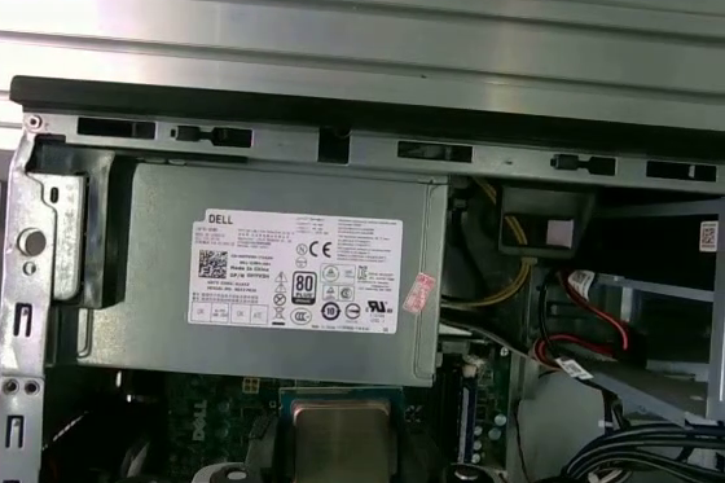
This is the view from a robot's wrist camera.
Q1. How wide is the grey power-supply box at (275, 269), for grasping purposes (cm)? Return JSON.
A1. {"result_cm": 7.7}

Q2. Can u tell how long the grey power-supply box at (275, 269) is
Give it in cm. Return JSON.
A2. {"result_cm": 11.4}

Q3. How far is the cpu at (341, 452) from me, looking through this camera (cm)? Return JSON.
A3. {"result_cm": 15.1}

